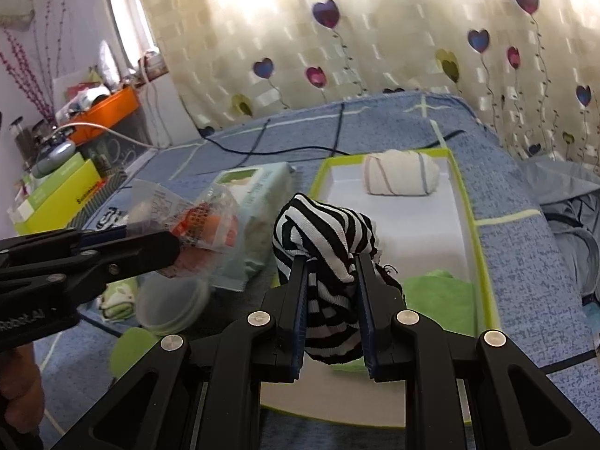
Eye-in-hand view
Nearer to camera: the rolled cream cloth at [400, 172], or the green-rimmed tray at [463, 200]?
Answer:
the green-rimmed tray
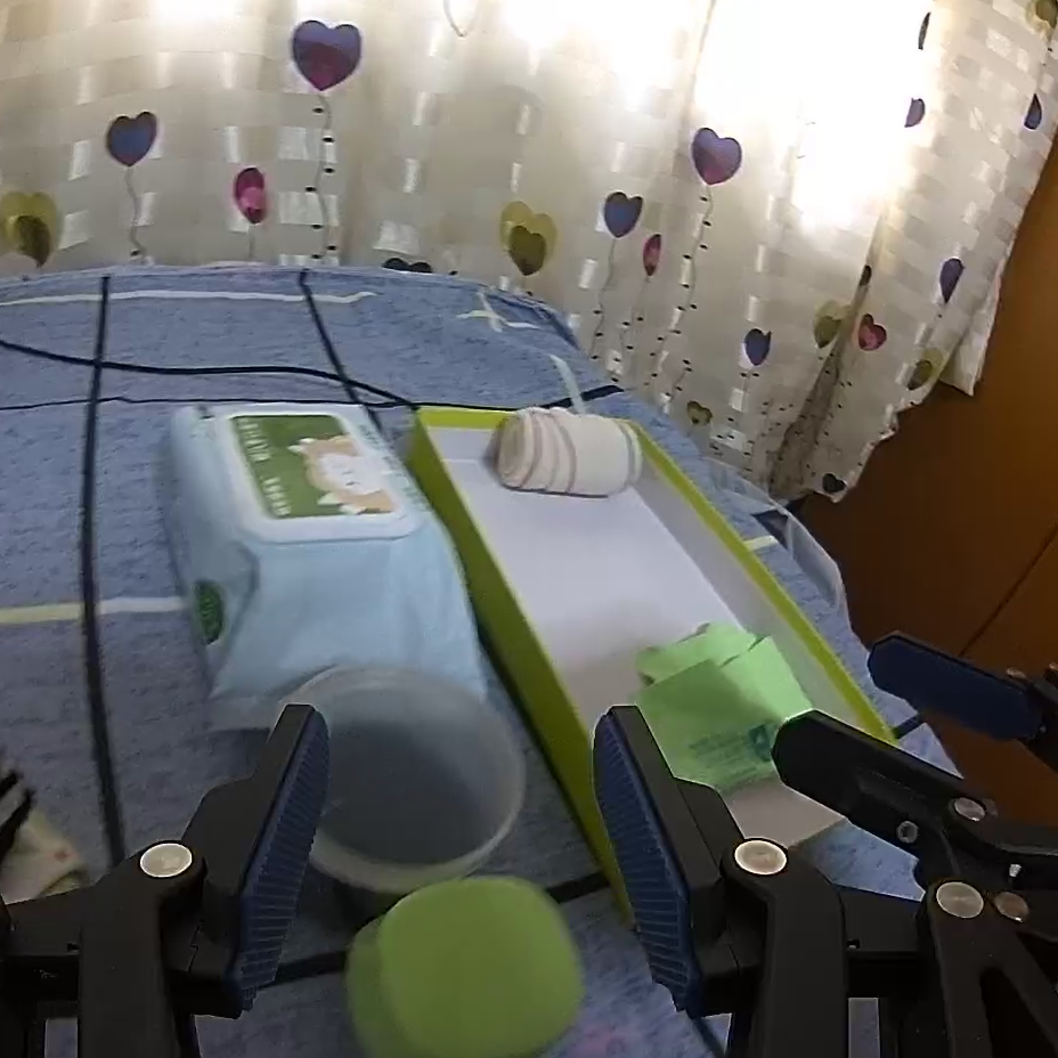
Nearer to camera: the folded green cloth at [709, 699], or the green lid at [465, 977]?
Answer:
the green lid
